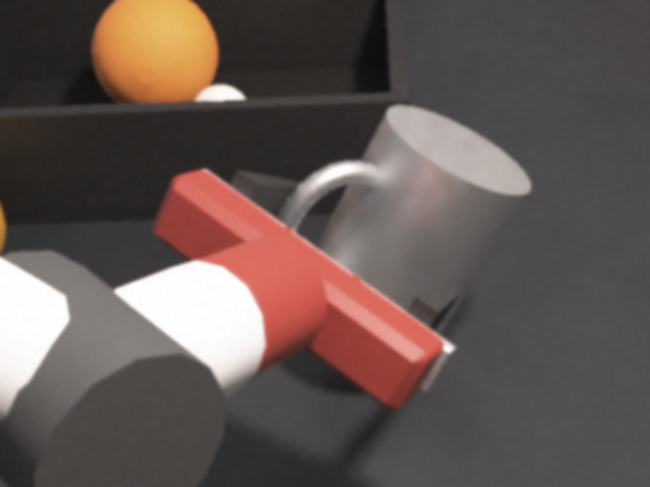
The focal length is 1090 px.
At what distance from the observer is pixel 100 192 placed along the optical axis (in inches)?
26.09

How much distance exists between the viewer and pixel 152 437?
29.1 centimetres

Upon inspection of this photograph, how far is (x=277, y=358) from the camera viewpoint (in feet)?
1.244

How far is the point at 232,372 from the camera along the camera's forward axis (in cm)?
34.6

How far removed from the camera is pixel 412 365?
0.395 m

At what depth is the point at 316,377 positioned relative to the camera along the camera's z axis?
1.798 ft

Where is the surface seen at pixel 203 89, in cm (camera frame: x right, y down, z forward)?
(-8.1, -10.2, 73.0)

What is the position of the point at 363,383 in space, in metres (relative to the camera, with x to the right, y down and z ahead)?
(0.015, 0.052, 0.405)

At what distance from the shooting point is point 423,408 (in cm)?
52.6

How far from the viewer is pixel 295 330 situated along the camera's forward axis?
38.2cm

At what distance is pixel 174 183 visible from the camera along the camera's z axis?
1.405ft
